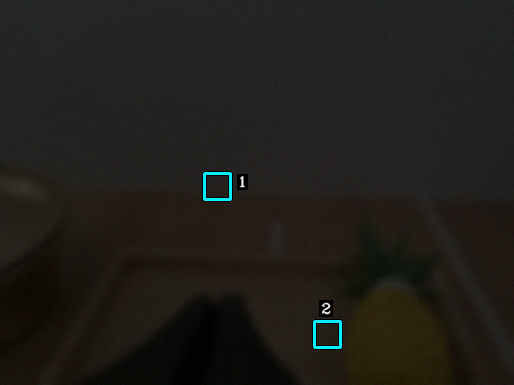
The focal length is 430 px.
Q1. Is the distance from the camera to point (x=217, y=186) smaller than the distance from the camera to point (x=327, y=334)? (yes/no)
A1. no

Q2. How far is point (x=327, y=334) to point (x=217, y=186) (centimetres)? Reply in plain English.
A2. Just about 24.5cm.

